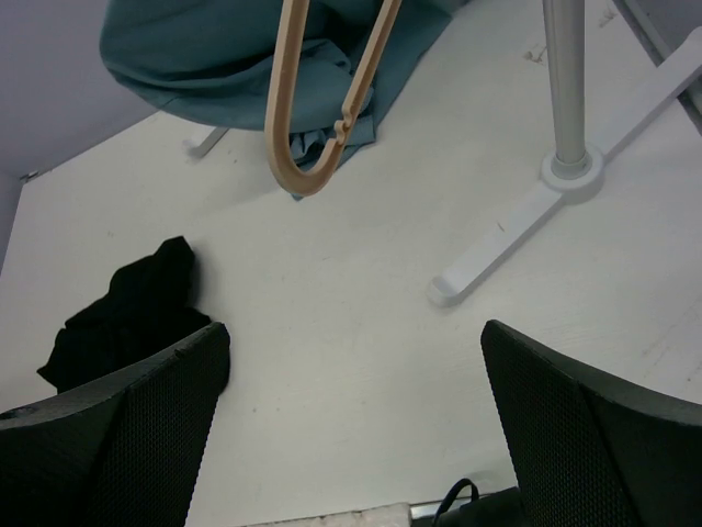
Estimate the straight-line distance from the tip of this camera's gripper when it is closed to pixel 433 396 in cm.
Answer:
29.6

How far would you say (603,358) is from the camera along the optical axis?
0.370 metres

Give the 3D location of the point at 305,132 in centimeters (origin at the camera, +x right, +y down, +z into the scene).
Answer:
(-6.9, -17.5, 54.7)

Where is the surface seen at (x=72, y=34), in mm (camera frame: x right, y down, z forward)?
(-473, -388, 702)

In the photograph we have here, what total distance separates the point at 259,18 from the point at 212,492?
0.531 metres

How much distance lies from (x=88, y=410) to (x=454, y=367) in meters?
0.377

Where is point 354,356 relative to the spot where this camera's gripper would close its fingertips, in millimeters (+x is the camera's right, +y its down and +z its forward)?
(-4, 75, 317)

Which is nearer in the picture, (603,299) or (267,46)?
(603,299)

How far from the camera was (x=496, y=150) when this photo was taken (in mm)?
487

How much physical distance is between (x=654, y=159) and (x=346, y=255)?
331 millimetres

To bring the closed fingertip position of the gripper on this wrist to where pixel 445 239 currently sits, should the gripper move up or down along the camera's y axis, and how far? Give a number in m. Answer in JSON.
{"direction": "up", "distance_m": 0.051}

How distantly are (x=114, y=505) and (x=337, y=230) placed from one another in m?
0.467

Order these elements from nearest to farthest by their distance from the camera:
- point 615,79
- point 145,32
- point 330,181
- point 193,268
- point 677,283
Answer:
point 677,283 → point 145,32 → point 615,79 → point 330,181 → point 193,268

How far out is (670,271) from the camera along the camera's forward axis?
0.372 metres

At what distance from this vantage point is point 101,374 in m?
0.505

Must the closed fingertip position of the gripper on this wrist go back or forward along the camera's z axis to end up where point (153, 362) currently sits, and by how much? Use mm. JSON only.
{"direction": "back", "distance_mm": 43}

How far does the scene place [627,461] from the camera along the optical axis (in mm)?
70

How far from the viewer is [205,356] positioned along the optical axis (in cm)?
12.7

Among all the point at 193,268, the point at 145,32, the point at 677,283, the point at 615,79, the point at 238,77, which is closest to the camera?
the point at 677,283

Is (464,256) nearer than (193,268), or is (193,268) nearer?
(464,256)

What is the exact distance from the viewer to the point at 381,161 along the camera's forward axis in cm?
54.8

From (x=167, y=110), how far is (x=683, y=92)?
0.541 meters

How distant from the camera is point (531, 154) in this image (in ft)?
1.533

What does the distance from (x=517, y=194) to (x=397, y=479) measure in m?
0.311

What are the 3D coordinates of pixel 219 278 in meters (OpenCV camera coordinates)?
(-0.191, 0.011, 0.589)

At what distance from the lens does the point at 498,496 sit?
252 millimetres
